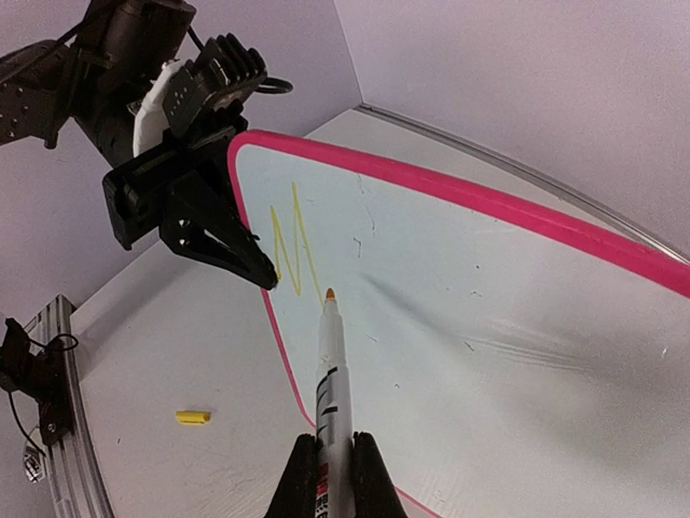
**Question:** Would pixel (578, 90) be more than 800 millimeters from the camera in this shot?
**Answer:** No.

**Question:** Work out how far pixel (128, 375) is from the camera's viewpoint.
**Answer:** Roughly 455 millimeters.

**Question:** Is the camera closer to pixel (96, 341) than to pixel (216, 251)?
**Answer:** No.

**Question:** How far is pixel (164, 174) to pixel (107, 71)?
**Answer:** Roughly 89 millimeters.

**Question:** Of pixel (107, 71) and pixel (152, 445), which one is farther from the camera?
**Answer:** Pixel (152, 445).

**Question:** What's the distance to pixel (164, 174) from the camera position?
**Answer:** Roughly 188 millimeters.

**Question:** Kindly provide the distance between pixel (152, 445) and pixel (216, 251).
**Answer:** Roughly 314 millimeters.

